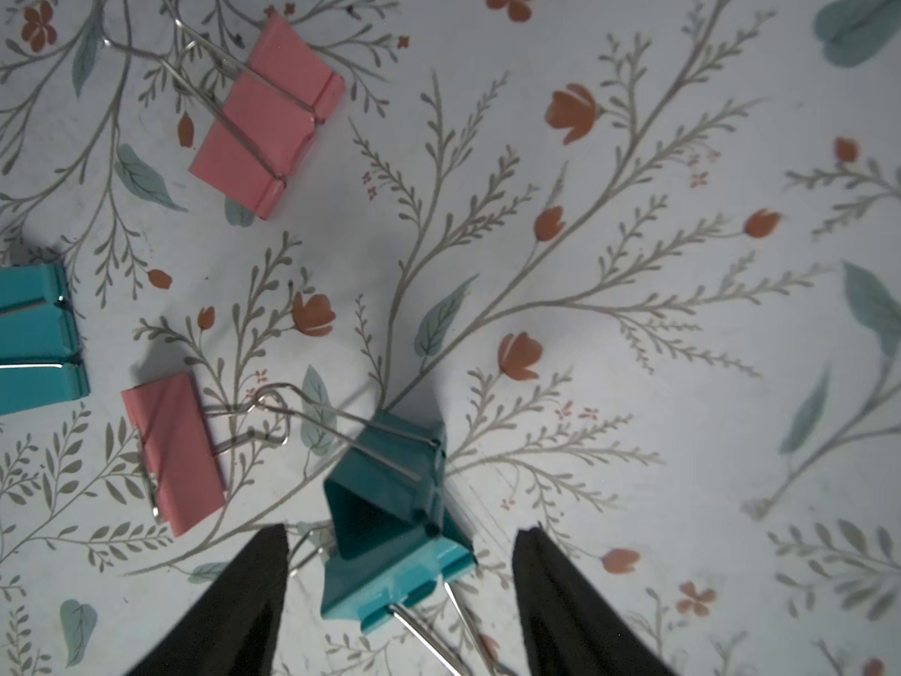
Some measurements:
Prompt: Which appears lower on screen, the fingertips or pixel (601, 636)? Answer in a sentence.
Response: In the picture, pixel (601, 636) appears lower than the fingertips.

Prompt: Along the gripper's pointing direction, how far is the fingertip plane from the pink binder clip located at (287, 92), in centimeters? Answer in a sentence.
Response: Along the tool axis, the pink binder clip located at (287, 92) sits beyond the tool tip by 7.4 centimeters.

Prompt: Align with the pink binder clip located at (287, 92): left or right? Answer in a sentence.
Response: Compared with the jaws, the pink binder clip located at (287, 92) is off to the left.

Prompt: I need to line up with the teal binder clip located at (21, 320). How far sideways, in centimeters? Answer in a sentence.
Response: Laterally, the teal binder clip located at (21, 320) lies away from the gripper tips by 14.3 centimeters left.

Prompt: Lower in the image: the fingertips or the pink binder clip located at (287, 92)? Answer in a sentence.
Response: The fingertips are lower in the image.

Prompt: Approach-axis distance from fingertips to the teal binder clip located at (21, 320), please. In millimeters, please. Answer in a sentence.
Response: The axial distance from the jaws to the teal binder clip located at (21, 320) is 64 millimeters.

